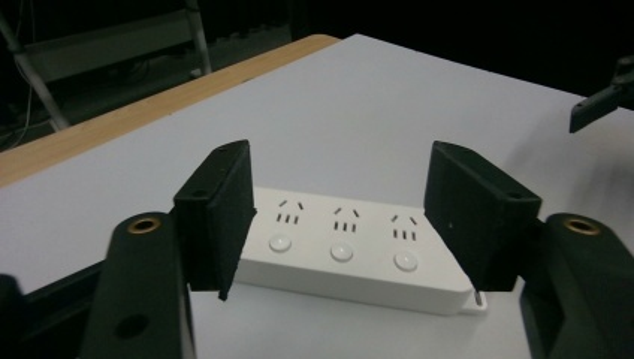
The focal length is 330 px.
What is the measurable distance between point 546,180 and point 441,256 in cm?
18.5

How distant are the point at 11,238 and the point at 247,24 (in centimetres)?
241.7

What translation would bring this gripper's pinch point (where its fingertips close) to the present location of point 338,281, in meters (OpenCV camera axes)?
(0.004, 0.064, 0.099)

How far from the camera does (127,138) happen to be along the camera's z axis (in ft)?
1.186

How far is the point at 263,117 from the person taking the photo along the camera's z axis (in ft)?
1.306

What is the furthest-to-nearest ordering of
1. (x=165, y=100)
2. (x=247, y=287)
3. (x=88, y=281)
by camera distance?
1. (x=165, y=100)
2. (x=247, y=287)
3. (x=88, y=281)

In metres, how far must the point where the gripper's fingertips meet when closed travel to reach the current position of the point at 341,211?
0.136

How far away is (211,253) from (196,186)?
0.056 feet

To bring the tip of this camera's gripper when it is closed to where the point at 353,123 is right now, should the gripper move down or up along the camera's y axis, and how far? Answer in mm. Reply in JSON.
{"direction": "up", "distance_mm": 70}

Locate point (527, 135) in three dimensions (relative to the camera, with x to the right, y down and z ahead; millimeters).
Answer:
(246, -52, 378)

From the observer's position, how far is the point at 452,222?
0.096 meters

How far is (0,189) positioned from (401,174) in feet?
1.243

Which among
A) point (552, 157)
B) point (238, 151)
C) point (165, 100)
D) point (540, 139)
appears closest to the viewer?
point (238, 151)

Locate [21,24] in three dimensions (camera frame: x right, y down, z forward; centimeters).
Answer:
(-121.5, -63.8, 133.0)

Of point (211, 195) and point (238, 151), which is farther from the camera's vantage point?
point (238, 151)

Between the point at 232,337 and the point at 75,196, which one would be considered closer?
the point at 232,337

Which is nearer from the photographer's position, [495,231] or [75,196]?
[495,231]

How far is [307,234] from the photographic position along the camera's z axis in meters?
0.229

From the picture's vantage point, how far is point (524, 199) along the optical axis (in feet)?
0.242

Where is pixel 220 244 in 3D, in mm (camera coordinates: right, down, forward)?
(-24, 16, 80)

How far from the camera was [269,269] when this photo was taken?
0.215m

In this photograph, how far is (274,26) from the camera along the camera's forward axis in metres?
2.580

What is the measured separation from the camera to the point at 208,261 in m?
0.080

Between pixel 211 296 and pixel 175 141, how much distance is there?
20.0cm

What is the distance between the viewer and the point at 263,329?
208mm

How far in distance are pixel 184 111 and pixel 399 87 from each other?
29.5cm

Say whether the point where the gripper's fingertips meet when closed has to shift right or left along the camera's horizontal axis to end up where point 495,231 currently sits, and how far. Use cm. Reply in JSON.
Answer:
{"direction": "right", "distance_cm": 3.3}
